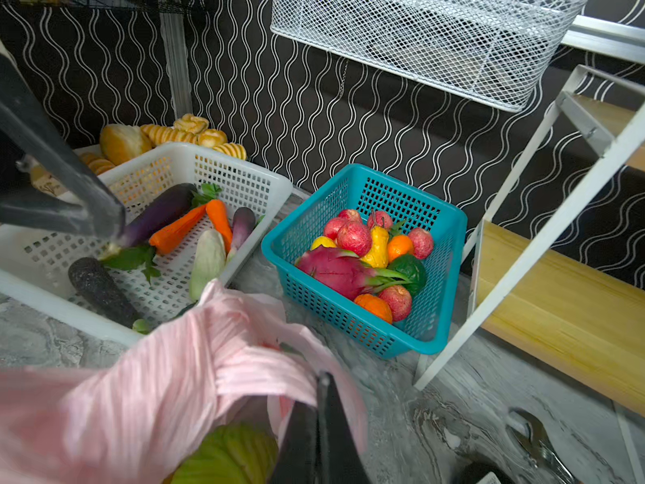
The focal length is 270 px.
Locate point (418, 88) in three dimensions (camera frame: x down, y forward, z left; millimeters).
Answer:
(-266, 497, -177)

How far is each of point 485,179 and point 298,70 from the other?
440 mm

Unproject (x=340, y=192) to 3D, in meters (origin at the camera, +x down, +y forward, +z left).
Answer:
(-0.099, 0.565, -0.037)

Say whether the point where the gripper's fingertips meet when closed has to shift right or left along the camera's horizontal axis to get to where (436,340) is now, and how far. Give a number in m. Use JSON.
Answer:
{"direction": "right", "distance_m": 0.135}

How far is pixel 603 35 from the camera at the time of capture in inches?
13.41

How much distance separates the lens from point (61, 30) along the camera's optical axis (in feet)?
1.620

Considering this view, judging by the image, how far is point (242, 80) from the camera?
66.1cm

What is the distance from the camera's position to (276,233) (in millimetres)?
392

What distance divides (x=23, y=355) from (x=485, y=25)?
65.0 cm

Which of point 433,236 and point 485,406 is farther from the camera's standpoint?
point 433,236

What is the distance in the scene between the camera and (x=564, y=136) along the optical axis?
1.408 ft

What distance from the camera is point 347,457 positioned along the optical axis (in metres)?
0.061

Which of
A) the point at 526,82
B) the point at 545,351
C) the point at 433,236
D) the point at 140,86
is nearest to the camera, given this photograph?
the point at 545,351

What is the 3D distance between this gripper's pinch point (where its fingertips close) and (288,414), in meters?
0.013

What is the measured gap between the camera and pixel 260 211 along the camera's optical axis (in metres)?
0.535

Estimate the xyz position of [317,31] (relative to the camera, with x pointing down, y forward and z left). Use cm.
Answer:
(-29.4, 39.3, 0.8)

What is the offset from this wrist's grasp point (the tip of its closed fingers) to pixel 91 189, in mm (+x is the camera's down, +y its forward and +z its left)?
(-67, 4, 84)

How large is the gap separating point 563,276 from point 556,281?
0.023m

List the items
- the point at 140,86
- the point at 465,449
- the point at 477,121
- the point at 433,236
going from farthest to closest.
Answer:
1. the point at 140,86
2. the point at 433,236
3. the point at 477,121
4. the point at 465,449

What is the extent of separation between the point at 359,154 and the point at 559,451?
550 millimetres

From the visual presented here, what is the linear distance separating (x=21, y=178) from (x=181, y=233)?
362 mm

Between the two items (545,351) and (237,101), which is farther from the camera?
(237,101)

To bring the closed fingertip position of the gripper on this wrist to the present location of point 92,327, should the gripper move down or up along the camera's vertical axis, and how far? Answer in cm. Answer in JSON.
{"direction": "down", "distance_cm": 2.7}

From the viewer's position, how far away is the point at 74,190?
100 mm

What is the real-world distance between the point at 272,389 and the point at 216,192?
0.507 metres

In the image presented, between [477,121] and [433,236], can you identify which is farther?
[433,236]

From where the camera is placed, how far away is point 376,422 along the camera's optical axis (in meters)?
0.344
